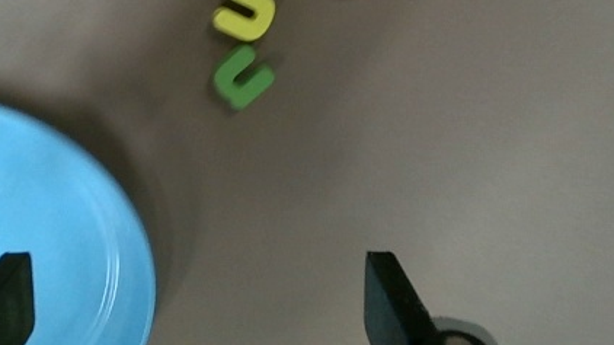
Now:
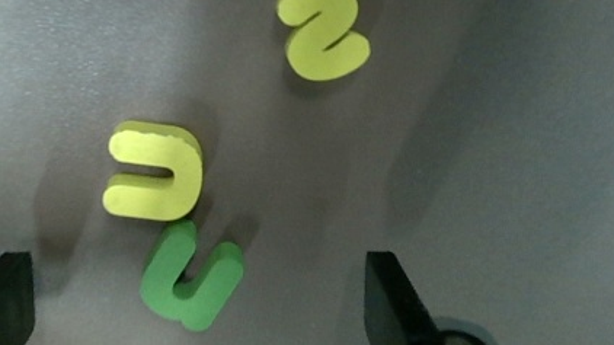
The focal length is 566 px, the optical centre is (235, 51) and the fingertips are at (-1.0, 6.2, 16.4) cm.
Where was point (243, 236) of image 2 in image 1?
[274, 63]
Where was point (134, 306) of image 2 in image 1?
[204, 86]
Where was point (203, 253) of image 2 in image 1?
[254, 65]
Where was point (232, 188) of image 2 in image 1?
[277, 34]
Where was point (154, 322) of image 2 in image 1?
[212, 99]
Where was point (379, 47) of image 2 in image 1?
out of view
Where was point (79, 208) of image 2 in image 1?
[191, 19]
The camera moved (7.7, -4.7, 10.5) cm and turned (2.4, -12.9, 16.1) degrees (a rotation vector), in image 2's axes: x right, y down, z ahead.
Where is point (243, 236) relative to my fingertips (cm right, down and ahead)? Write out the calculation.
Same point in image 1: (274, 63)
Lens distortion: small
Without the rotation = (274, 63) rotated by (-2.4, 12.9, -16.1) degrees = (410, 57)
Parallax in y = 57 − 236 = -179 px
Pixels from centre = 57 − 51 = 6 px
Depth = (focal length × move down − pixels from centre × move ahead) / parallax = (566 × (-4.7) − 6 × 10.5) / (-179) = (-2660.2 − 63) / (-179) = -2723.2 / (-179) = 15.2 cm
Right of the camera = (x − centre x) × depth / focal length = (243 − 235) × 15.2 / 566 = 0.2 cm
Down from the camera = (y − centre y) × depth / focal length = (236 − 51) × 15.2 / 566 = 5.0 cm
Offset = (right, down, depth) − fingertips = (0.2, 5.0, 15.2) − (-1.0, 6.2, 16.4) = (1.2, -1.2, -1.2) cm
Between the fingers? maybe
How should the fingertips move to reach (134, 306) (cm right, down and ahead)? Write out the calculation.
Same point in image 1: (204, 86)
Lens distortion: small
Without the rotation = (204, 86) rotated by (-2.4, 12.9, -16.1) degrees = (345, 100)
Parallax in x = 345 − 134 = 211 px
Pixels from centre = 345 − 235 = 110 px
Depth = (focal length × move right − pixels from centre × move ahead) / parallax = (566 × 7.7 − 110 × 10.5) / 211 = (4358.2 − 1155) / 211 = 3203.2 / 211 = 15.2 cm
Right of the camera = (x − centre x) × depth / focal length = (134 − 235) × 15.2 / 566 = -2.7 cm
Down from the camera = (y − centre y) × depth / focal length = (306 − 51) × 15.2 / 566 = 6.8 cm
Offset = (right, down, depth) − fingertips = (-2.7, 6.8, 15.2) − (-1.0, 6.2, 16.4) = (-1.7, 0.6, -1.2) cm
Between the fingers? yes
